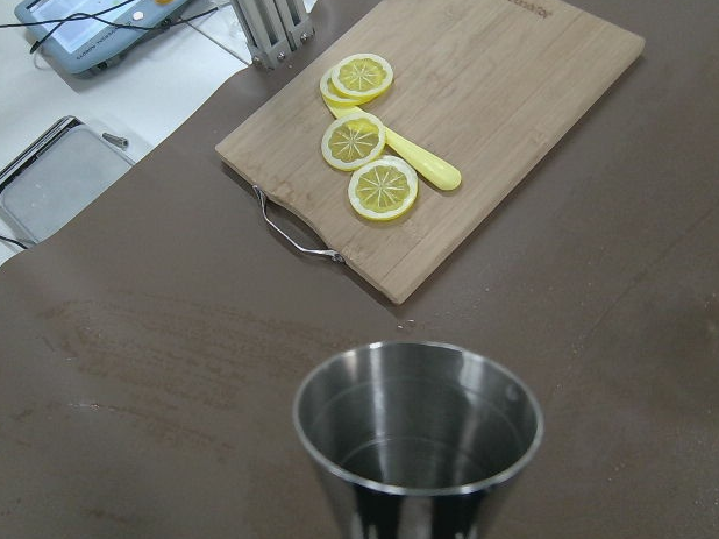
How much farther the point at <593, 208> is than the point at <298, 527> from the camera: 0.07 meters.
